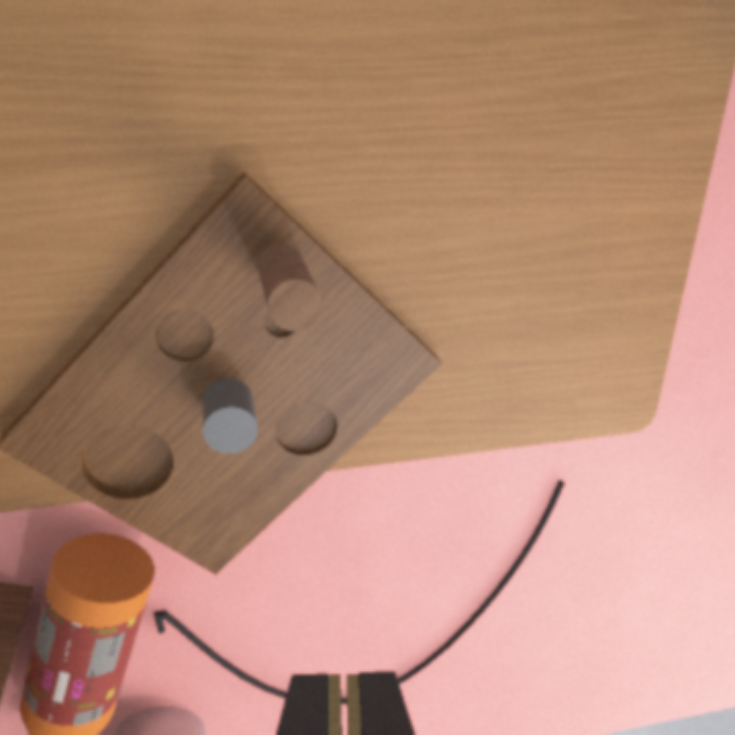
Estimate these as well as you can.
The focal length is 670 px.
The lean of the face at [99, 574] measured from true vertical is 0 degrees.
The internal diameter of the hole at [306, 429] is 3.1 cm.
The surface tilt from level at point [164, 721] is 81 degrees.
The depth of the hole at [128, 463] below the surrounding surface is 0.8 cm.
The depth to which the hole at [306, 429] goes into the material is 0.5 cm.
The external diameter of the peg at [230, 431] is 2.3 cm.
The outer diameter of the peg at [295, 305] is 2.0 cm.
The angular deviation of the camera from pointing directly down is 29 degrees.
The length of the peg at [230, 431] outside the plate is 2.8 cm.
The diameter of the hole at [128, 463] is 4.2 cm.
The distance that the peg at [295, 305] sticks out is 4.8 cm.
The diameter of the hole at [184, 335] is 2.5 cm.
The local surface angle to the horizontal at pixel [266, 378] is 0 degrees.
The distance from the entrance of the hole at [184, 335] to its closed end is 0.4 cm.
